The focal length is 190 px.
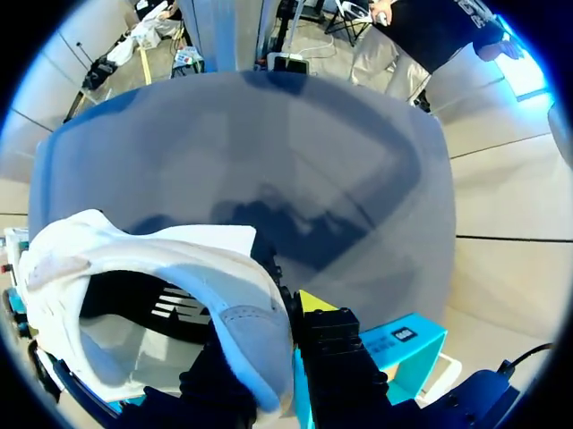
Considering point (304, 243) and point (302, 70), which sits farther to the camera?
point (302, 70)

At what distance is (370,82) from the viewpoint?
2.694 ft

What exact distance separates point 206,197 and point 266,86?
0.923 ft

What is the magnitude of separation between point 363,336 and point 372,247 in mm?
220

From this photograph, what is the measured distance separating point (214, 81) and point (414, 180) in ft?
1.832

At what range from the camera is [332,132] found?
14.75 inches

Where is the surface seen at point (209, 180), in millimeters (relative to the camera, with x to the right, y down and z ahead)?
(-141, -71, 328)

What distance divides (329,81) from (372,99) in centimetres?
13.2

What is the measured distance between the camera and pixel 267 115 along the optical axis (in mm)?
349

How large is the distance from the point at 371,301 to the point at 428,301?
26.1 centimetres

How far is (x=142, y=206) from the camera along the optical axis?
301 mm

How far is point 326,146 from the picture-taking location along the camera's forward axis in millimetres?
371

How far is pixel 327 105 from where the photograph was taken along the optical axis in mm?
375

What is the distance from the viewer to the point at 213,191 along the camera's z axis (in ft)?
1.080

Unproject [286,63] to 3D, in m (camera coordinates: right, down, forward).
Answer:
(0.012, -0.887, 0.807)

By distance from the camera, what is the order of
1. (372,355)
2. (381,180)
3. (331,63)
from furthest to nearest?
(331,63) → (381,180) → (372,355)

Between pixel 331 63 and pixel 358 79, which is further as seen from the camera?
pixel 331 63

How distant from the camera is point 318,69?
1.200 metres

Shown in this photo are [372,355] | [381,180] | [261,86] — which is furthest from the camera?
[381,180]

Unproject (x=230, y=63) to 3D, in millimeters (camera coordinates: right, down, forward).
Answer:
(-216, -618, 542)

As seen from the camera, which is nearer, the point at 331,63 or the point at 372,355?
the point at 372,355

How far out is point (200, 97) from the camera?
1.061ft

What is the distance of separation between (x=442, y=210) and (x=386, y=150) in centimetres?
28.6
